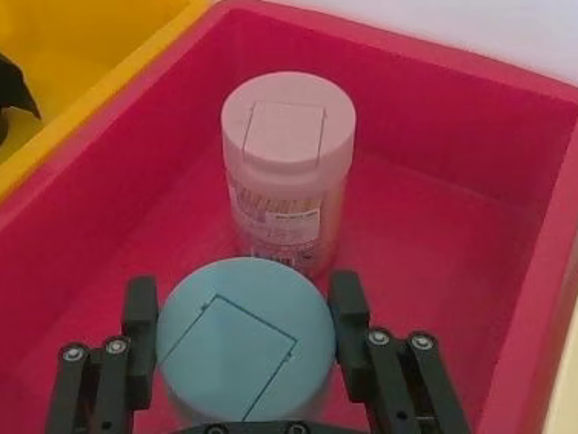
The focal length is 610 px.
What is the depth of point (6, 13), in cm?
39.8
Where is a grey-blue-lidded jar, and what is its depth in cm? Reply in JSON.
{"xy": [245, 343], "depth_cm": 15.4}
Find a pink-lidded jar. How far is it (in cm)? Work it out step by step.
Position in the image: (286, 123)
Opposite edges: (228, 174), (346, 174)
Apparent size = 346 − 228 = 118 px
Physical size ≈ 4.4 cm
Distance from the camera = focal length × physical size / apparent size = 610 × 4.4 / 118 = 22.7 cm
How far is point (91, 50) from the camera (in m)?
0.374
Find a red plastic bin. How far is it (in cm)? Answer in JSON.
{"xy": [478, 148], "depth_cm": 27.6}
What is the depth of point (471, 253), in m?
0.271
